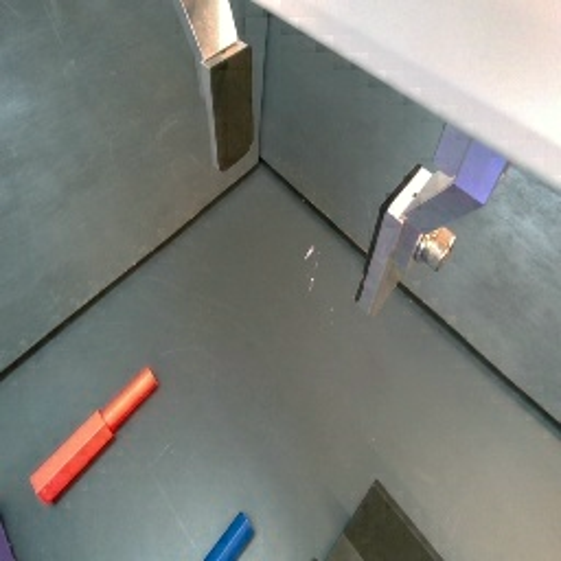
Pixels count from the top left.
<question>What is the true 3D distance from the spot at pixel (200, 250) to the spot at pixel (49, 496)? [cm]</question>
<answer>~20.9 cm</answer>
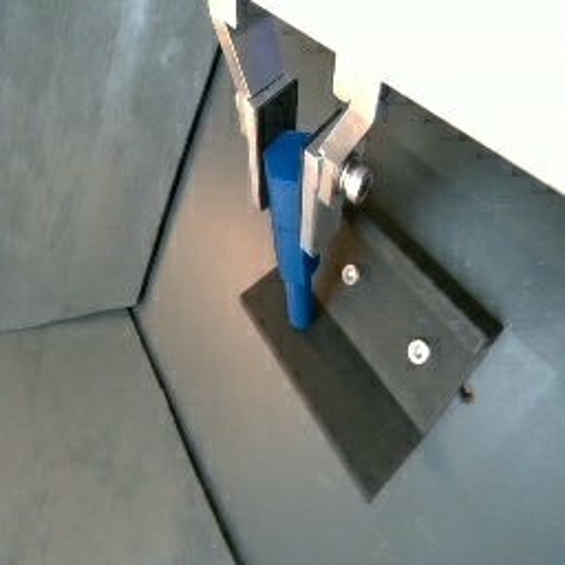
<question>What is the true 3D distance from the spot at pixel (118, 385) to the spot at pixel (126, 460)? [cm]</question>
<answer>~6.2 cm</answer>
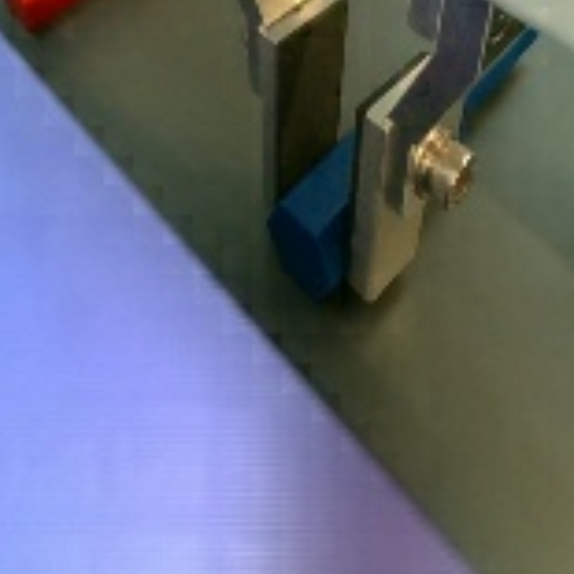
<question>What is the true 3D distance from the spot at pixel (235, 449) to the spot at pixel (61, 331)? [cm]</question>
<answer>~2.9 cm</answer>
